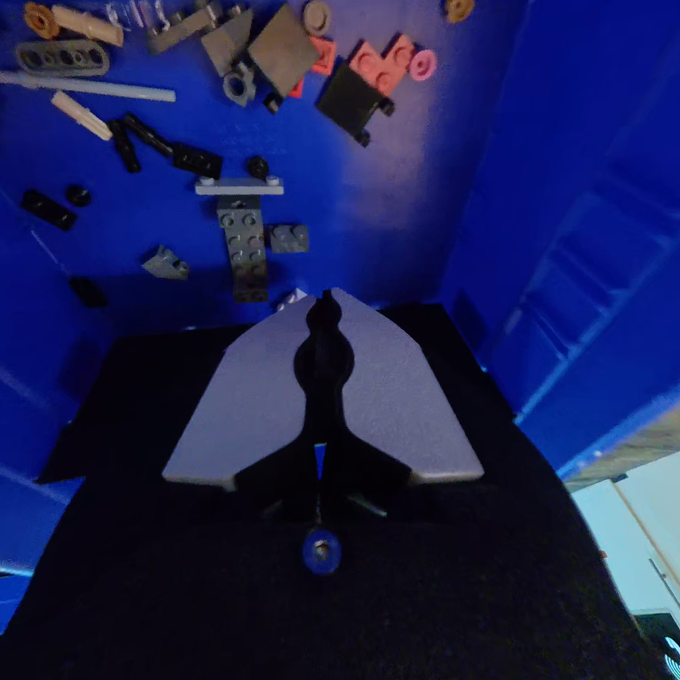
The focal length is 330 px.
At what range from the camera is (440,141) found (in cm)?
12.5

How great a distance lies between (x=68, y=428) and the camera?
14.3 cm

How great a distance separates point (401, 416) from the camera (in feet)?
0.25

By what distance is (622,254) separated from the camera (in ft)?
0.30

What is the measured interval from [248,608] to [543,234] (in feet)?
0.42

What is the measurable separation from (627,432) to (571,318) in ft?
0.12

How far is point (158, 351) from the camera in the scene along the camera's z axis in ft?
0.56

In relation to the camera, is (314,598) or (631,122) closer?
(314,598)

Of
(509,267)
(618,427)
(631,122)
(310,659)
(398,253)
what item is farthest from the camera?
(398,253)

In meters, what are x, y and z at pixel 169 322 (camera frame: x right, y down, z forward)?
(-0.092, -0.010, 0.175)

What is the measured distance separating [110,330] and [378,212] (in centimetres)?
15.0

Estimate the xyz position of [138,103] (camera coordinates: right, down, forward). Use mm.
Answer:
(-65, -77, 101)

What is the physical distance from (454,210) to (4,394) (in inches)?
7.52

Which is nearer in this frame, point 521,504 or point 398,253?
point 521,504

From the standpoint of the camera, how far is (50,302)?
0.443 feet

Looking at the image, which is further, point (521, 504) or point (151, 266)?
point (151, 266)

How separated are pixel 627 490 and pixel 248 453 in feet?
16.88

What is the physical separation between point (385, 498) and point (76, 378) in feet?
0.50

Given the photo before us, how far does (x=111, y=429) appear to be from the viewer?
0.14 metres

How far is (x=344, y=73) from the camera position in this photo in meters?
0.10

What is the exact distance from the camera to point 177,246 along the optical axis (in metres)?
0.14

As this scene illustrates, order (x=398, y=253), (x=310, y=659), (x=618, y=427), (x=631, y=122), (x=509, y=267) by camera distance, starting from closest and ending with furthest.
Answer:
(x=310, y=659), (x=631, y=122), (x=618, y=427), (x=509, y=267), (x=398, y=253)

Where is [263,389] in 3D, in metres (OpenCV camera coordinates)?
(-0.019, 0.012, 0.083)
